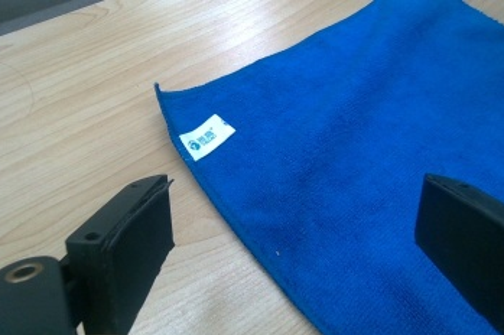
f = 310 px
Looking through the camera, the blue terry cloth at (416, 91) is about 23 centimetres away.
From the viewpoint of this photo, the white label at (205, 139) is 20 centimetres away.
